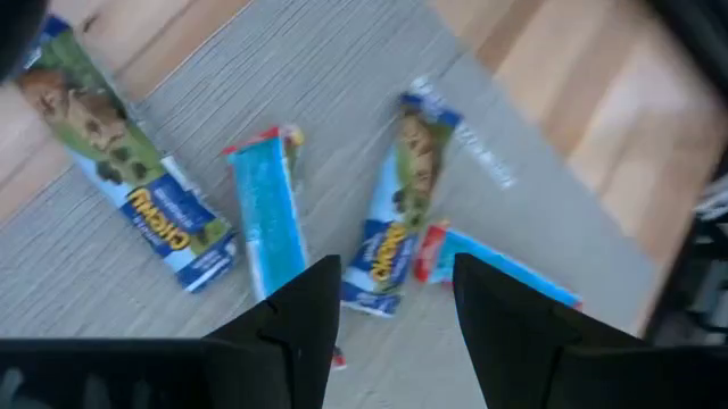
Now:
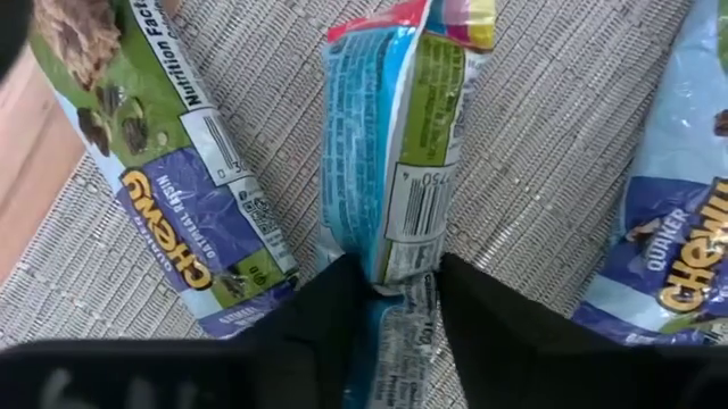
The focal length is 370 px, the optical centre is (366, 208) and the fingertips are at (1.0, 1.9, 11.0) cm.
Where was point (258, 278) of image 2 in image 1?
[216, 233]
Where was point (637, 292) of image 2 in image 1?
[363, 272]
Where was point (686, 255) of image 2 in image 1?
[379, 253]
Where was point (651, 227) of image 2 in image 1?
[369, 241]
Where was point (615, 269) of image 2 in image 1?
[354, 261]
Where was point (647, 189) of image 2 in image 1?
[368, 224]
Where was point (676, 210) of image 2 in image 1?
[377, 233]
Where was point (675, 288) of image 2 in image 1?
[376, 269]
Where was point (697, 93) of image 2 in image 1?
[388, 184]
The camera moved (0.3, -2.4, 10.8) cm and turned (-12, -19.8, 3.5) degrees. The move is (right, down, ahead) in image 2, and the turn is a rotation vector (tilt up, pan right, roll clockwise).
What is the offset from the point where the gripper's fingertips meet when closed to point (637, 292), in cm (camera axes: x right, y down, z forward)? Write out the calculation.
In image 1: (363, 272)
Lens distortion: small
Corrected for the turn = (363, 272) rotated by (12, 19.8, -3.5) degrees = (497, 191)
Shift in x = 497 - 637 = -140 px
Pixels from centre = 497 - 366 = 131 px
Depth = (focal length * move right - pixels from centre * move ahead) / shift = (370 * 0.3 - 131 * 10.8) / (-140) = (111 - 1414.8) / (-140) = -1303.8 / (-140) = 9.3 cm
Right of the camera = (x - centre x) * depth / focal length = (637 - 366) * 9.3 / 370 = 6.8 cm
Down from the camera = (y - centre y) * depth / focal length = (292 - 208) * 9.3 / 370 = 2.1 cm
From the fingertips = (right, down, depth) - fingertips = (6.8, 2.1, 9.3) - (1.0, 1.9, 11.0) = (5.8, 0.2, -1.7) cm
Is that point where the fingertips would close? no
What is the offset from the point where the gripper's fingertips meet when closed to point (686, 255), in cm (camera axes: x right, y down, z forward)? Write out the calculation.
In image 1: (379, 253)
Lens distortion: small
Corrected for the turn = (379, 253) rotated by (12, 19.8, -3.5) degrees = (515, 170)
Shift in x = 515 - 686 = -171 px
Pixels from centre = 515 - 366 = 149 px
Depth = (focal length * move right - pixels from centre * move ahead) / shift = (370 * 0.3 - 149 * 10.8) / (-171) = (111 - 1609.2) / (-171) = -1498.2 / (-171) = 8.8 cm
Right of the camera = (x - centre x) * depth / focal length = (686 - 366) * 8.8 / 370 = 7.6 cm
Down from the camera = (y - centre y) * depth / focal length = (255 - 208) * 8.8 / 370 = 1.1 cm
From the fingertips = (right, down, depth) - fingertips = (7.6, 1.1, 8.8) - (1.0, 1.9, 11.0) = (6.6, -0.8, -2.2) cm
Is that point where the fingertips would close? no
